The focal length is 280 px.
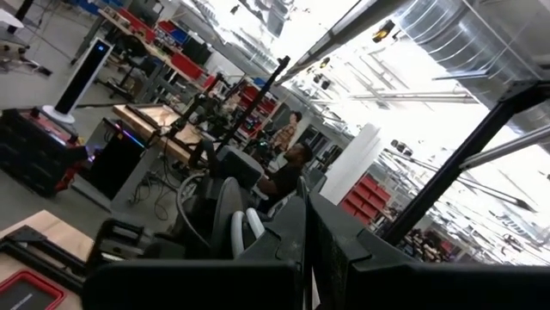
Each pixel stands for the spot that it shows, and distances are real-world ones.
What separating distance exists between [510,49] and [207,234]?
298.9cm

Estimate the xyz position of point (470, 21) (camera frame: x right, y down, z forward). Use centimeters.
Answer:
(157.6, -110.5, 223.5)

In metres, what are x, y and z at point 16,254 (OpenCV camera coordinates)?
(-0.610, 0.228, 0.647)

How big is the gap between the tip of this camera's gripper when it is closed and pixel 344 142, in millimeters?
5399

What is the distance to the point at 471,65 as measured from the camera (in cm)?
239.2

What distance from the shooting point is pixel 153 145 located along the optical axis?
2081 mm

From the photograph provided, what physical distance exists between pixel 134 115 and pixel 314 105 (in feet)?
12.261

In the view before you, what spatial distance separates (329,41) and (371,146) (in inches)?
97.50

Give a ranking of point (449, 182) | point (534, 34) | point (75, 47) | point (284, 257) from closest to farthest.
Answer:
point (284, 257)
point (449, 182)
point (534, 34)
point (75, 47)

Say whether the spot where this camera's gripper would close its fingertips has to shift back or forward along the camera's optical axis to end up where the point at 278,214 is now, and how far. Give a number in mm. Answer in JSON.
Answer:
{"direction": "back", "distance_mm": 26}

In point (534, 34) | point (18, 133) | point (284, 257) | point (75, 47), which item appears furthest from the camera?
point (75, 47)

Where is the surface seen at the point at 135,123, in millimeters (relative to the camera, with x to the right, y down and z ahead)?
(-1040, -248, 2036)

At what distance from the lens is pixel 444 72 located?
2878 mm

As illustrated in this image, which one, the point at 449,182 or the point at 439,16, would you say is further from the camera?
the point at 439,16

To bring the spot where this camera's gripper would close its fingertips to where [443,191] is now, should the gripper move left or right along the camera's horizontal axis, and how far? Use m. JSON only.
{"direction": "right", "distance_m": 0.388}

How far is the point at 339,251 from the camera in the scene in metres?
0.064

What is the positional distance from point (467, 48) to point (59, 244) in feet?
9.657

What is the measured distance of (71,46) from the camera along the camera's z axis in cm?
477.2

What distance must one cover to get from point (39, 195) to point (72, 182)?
296mm

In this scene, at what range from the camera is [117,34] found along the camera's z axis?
461.4cm

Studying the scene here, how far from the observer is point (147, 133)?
204.2 centimetres

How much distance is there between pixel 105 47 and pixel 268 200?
228.3cm

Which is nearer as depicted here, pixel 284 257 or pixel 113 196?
pixel 284 257

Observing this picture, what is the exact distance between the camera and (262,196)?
2592mm

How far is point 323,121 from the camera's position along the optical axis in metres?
5.330

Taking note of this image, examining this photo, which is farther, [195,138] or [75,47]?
[75,47]

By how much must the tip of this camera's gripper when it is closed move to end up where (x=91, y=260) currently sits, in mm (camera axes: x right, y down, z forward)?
(-170, 70, 128)
